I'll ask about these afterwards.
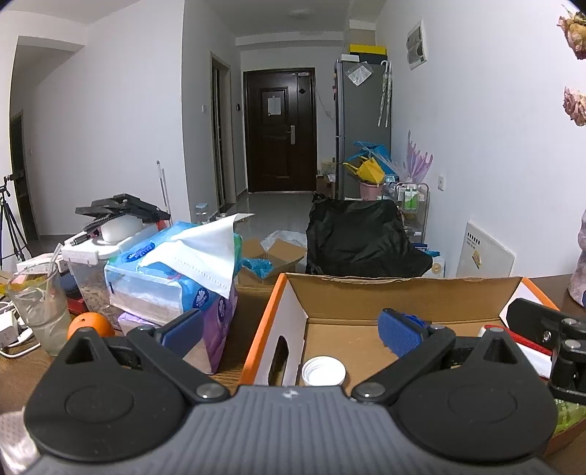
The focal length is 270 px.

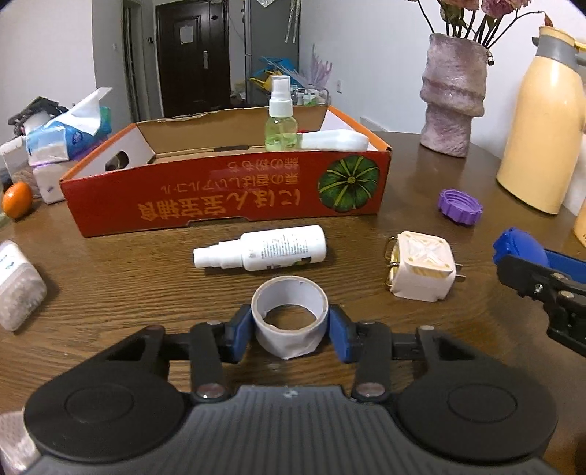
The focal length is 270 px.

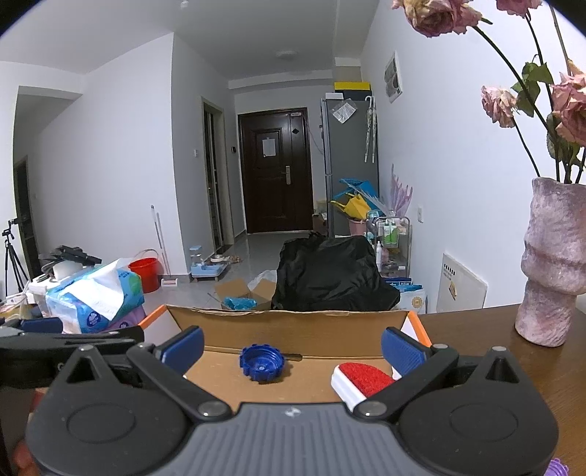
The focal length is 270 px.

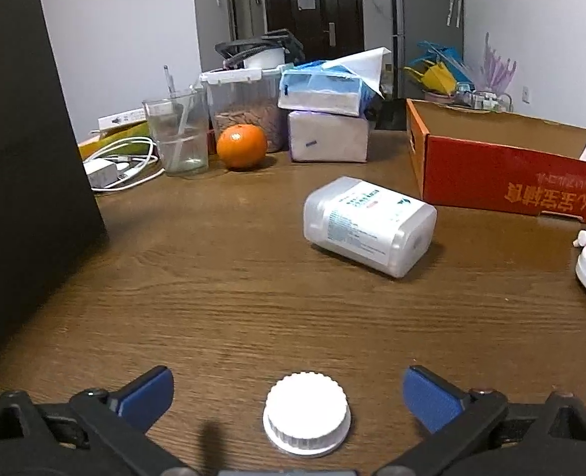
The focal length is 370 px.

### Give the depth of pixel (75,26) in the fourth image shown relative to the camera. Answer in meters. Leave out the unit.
2.25

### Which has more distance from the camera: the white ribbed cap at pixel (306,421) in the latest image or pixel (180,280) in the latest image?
pixel (180,280) in the latest image

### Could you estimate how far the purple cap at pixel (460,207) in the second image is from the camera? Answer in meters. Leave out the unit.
0.26

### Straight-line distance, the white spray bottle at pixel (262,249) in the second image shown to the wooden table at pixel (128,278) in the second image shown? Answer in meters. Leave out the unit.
0.12

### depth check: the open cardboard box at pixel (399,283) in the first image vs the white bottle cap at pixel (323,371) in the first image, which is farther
open cardboard box

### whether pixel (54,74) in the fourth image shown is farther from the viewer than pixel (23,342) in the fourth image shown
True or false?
true

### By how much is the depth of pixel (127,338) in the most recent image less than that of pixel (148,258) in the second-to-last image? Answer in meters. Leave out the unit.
2.35

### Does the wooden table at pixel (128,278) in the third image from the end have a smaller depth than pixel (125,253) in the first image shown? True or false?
true

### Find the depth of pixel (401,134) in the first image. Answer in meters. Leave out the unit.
2.22

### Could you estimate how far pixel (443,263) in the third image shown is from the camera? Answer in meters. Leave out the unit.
1.20

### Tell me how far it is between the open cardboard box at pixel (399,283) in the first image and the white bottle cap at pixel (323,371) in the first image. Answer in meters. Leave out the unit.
0.13

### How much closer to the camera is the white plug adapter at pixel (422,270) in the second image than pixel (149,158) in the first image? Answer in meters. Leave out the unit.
2.10

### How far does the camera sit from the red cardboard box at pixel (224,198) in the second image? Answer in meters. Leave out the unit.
0.23

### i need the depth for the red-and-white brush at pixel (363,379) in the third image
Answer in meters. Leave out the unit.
0.23

